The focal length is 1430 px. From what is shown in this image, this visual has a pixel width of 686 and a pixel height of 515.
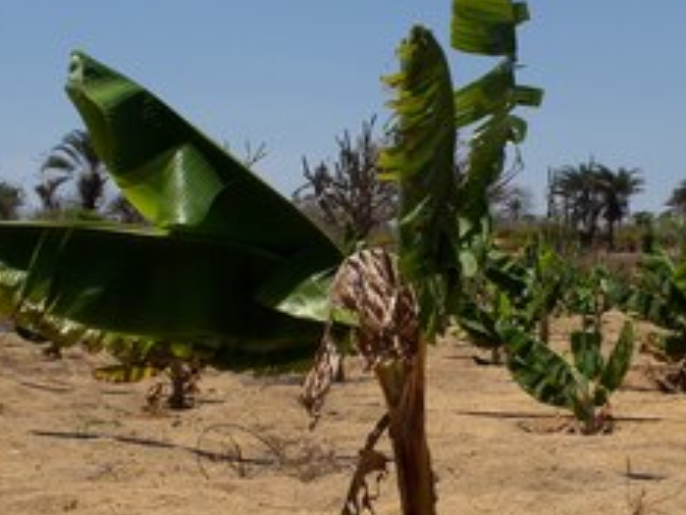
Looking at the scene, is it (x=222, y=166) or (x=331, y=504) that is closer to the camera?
(x=222, y=166)

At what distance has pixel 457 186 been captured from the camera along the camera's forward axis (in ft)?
14.8

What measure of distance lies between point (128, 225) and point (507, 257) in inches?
536

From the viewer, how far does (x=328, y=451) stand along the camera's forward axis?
11077 millimetres

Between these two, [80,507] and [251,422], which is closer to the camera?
[80,507]

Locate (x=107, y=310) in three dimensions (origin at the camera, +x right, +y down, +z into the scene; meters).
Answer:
(-0.77, 0.18, 4.84)

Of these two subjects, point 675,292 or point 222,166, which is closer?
point 222,166

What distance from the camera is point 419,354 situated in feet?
14.2

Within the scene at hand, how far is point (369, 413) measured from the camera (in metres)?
13.9

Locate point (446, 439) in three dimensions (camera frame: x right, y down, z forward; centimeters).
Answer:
(83, 148, 1149)

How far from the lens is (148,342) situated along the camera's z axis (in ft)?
16.4

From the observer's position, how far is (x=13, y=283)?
192 inches

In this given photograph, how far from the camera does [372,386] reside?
16.4 m

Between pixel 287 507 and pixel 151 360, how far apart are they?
12.2 ft

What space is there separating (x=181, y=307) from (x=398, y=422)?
907 mm

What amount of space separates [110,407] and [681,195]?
175 feet

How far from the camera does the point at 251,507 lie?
8.66 m

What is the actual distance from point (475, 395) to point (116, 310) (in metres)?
11.5

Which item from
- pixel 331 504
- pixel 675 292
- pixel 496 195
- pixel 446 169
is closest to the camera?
pixel 446 169

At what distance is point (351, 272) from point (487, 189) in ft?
2.15

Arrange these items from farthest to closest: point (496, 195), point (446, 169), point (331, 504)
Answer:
point (331, 504) > point (496, 195) > point (446, 169)

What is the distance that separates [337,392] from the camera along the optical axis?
621 inches

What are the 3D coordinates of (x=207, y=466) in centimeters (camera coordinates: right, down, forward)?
(-96, 150, 1035)
